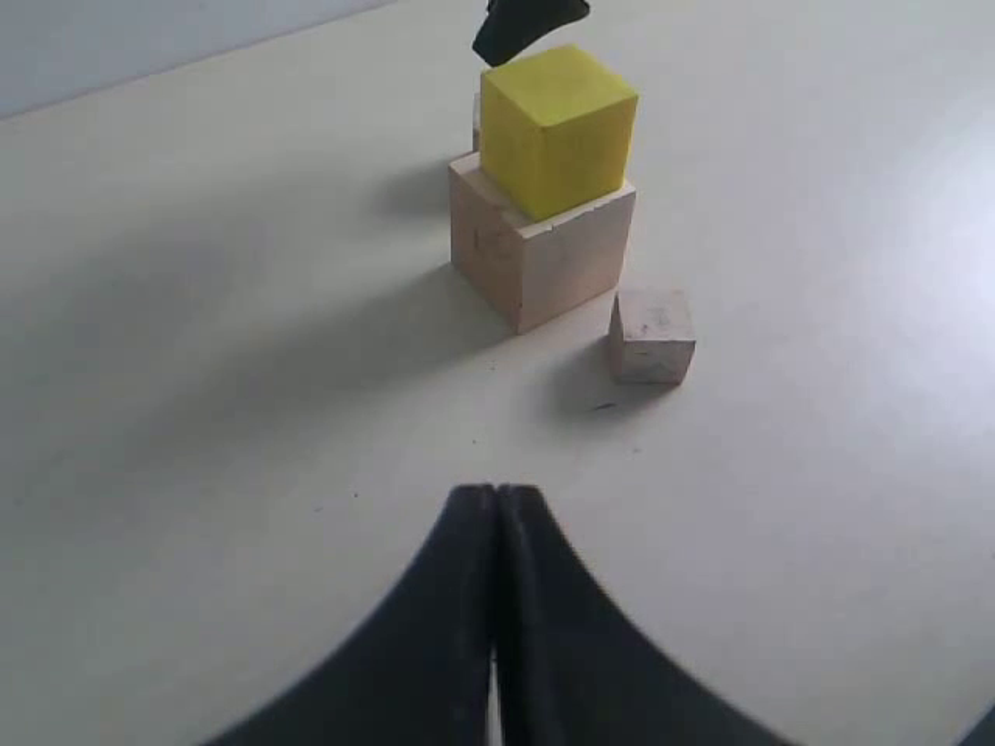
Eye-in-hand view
- the large cube at [534, 271] depth (from camera): 433mm
- the small cube at [650, 334] grip opening: 47mm
- the large cube at [534, 271] to the yellow cube at [557, 115] straight line: 91mm
